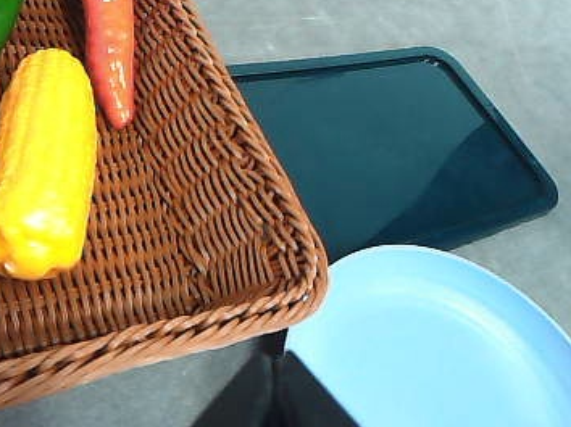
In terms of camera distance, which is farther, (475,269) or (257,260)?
(475,269)

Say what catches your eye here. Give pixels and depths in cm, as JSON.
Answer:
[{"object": "plate", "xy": [471, 421], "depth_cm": 39.1}, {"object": "corn", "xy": [37, 163], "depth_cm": 30.4}]

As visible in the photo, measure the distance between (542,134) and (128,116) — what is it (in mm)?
360

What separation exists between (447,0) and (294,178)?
0.317 meters

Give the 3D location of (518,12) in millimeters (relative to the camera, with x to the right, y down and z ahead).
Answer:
(226, -196, 713)

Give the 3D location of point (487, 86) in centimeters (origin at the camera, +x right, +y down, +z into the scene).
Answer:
(16.7, -10.6, 60.7)

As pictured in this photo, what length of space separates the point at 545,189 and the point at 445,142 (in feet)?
0.269

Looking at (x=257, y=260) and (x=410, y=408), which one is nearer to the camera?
(x=257, y=260)

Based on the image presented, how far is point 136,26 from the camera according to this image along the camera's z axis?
0.419 meters

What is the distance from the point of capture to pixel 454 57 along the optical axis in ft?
2.015

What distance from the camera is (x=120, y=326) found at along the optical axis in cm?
33.0

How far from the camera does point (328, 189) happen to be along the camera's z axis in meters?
0.452

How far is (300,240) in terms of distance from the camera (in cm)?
33.2

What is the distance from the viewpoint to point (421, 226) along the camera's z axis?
0.467 metres

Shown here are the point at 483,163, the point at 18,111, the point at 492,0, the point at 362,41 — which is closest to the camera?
the point at 18,111

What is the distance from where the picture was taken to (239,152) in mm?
360

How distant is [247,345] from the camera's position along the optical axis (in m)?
0.365

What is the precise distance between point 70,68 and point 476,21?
431mm
